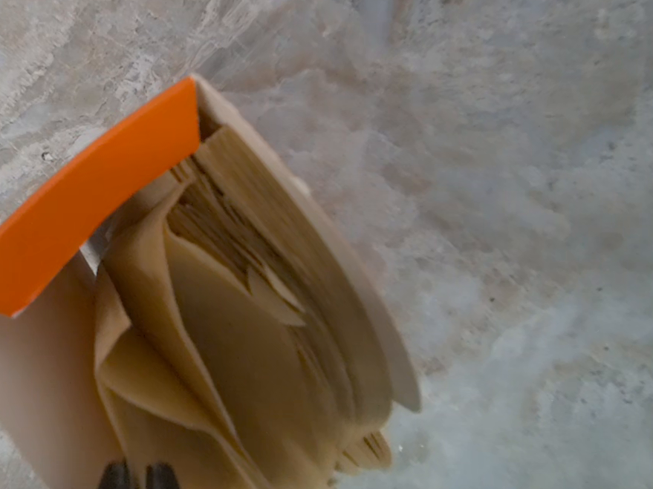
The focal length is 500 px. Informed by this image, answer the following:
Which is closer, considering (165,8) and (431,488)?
(165,8)

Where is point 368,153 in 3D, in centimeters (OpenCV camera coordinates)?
(1.3, -3.1, 19.7)

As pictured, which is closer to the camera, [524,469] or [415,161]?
[415,161]

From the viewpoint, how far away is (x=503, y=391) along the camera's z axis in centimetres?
21.8

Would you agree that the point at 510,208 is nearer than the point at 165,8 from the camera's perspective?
No

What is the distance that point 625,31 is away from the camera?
0.208 metres

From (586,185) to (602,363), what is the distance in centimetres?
5.8

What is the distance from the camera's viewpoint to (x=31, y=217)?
0.071m

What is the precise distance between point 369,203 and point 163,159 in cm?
12.5

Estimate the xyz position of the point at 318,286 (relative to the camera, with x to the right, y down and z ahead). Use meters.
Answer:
(-0.002, 0.007, 0.102)

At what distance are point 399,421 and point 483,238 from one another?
70 millimetres

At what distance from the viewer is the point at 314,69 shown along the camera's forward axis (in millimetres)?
189

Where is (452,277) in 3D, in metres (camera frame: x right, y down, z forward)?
(0.041, 0.010, 0.209)

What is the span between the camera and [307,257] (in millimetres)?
99

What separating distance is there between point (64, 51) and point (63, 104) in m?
0.019

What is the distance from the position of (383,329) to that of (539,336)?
0.124 metres

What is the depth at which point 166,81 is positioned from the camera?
0.178 m

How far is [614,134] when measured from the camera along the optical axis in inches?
8.36

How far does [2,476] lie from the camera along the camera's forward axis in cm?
18.4

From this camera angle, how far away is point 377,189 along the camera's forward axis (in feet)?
0.654
